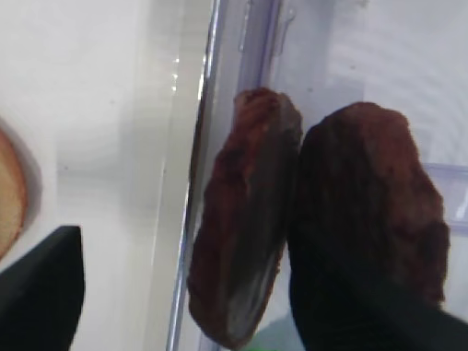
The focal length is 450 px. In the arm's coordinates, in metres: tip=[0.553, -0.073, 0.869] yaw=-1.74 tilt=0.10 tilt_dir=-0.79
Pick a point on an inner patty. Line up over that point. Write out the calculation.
Inner patty: at (247, 268)
Going straight down, the gripper lands at: (186, 249)
Gap right in the picture ≈ 0.017 m
Gap up in the picture ≈ -0.006 m
Picture right, in the arm's axes = (cos(yaw), sin(yaw)) = (cos(-1.74), sin(-1.74)) = (-0.168, -0.986)
Picture up, in the arm's axes = (-sin(yaw), cos(yaw)) = (0.986, -0.168)
Move = gap right · picture right + gap up · picture up = 0.017 · (-0.168, -0.986) + (-0.006) · (0.986, -0.168) = (-0.009, -0.016) m
Target = tip + move = (0.553, -0.073) + (-0.009, -0.016) = (0.544, -0.089) m
Distance to move = √((-0.009)² + (-0.016)²) = 0.018 m
Lined up before the move (within 0.02 m)? 0.018 < 0.02, so yes
